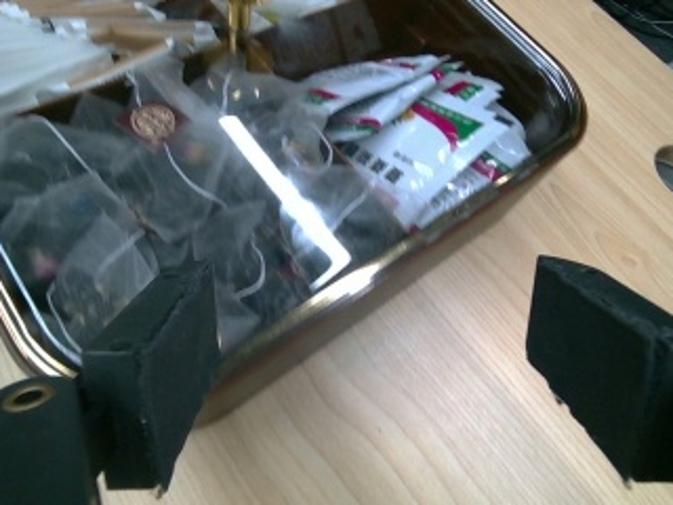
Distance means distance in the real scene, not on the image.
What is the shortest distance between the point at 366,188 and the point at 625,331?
0.116 metres

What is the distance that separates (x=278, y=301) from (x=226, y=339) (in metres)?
0.024

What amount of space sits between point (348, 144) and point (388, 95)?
0.031 meters

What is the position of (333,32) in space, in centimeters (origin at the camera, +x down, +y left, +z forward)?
(-11.5, 0.2, 23.8)

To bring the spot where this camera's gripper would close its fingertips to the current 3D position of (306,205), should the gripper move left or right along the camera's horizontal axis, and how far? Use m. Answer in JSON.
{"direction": "left", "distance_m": 0.020}

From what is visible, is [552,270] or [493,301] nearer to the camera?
[552,270]

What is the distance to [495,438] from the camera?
201mm

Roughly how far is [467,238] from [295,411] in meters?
0.113

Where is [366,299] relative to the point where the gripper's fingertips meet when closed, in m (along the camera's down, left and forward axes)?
(0.011, -0.003, 0.056)

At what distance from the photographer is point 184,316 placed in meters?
0.077

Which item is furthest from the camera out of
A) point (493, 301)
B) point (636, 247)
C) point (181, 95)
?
point (636, 247)

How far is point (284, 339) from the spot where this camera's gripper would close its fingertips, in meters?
0.044

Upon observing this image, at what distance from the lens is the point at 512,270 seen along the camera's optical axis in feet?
0.794

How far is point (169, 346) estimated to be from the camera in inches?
2.78

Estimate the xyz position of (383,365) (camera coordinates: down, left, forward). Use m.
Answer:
(0.050, -0.021, 0.205)

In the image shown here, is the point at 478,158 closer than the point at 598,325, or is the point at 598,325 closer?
the point at 598,325

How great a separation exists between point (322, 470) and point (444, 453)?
5.3cm

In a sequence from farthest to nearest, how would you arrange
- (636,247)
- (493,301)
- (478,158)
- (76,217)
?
(636,247) → (493,301) → (478,158) → (76,217)

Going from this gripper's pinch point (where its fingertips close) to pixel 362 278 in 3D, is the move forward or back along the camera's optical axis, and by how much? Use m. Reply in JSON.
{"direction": "forward", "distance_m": 0.041}

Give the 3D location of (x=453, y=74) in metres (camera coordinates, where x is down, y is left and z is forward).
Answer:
(-0.097, -0.064, 0.249)

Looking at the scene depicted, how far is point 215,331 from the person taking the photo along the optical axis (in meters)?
0.094

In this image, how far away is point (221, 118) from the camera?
6.91 inches

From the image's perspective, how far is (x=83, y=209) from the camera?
152 mm

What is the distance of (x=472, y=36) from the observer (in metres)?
0.251

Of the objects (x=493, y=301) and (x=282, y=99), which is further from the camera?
(x=493, y=301)

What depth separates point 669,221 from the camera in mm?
283

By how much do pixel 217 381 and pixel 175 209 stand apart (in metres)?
0.062
